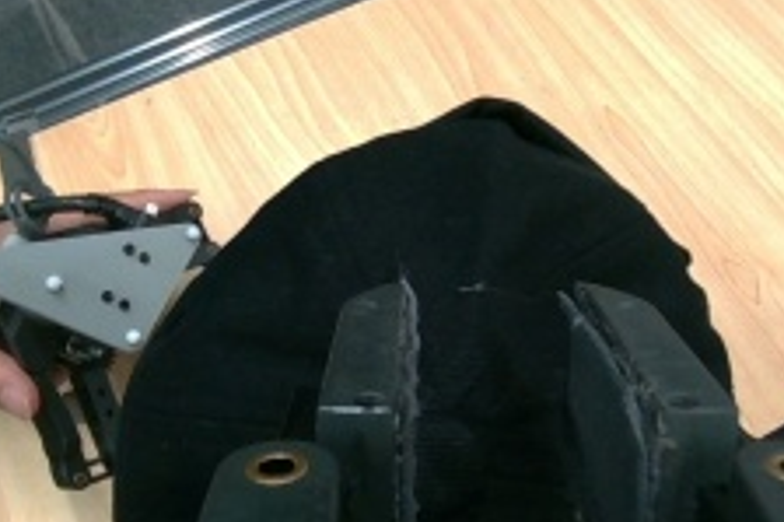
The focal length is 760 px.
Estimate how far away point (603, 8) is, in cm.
52.6
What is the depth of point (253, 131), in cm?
48.5
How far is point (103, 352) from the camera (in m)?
0.335
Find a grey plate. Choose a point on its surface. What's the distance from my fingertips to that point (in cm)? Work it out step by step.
Where the fingertips would meet: pixel (485, 341), depth ≈ 11.2 cm
Grey plate: pixel (78, 289), depth ≈ 28.3 cm
Forward = object depth − fingertip depth = 28.3 − 11.2 = 17.1 cm
Right of the fingertips ≈ -13.8 cm
Down from the fingertips ≈ -1.0 cm
Distance = √(forward² + right² + down²) = √(17.1² + (-13.8)² + (-1.0)²) = 22.0 cm
